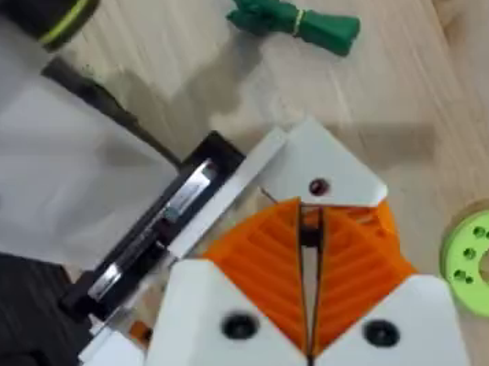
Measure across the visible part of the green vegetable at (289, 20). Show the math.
Actual size ≈ 9.2 cm
Edges: (232, 1), (352, 41)
Apparent size = √((352 − 232)² + (41 − 1)²) = 126 px
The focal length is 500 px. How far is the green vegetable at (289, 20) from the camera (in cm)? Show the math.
Distance = focal length × actual size ÷ apparent size = 500 × 9.2 ÷ 126 = 36.5 cm
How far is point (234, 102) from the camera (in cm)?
39.8
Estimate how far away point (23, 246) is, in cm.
16.6
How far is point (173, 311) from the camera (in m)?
0.120
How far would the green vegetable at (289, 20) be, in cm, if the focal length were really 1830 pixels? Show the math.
Distance = focal length × actual size ÷ apparent size = 1830 × 9.2 ÷ 126 = 133.6 cm
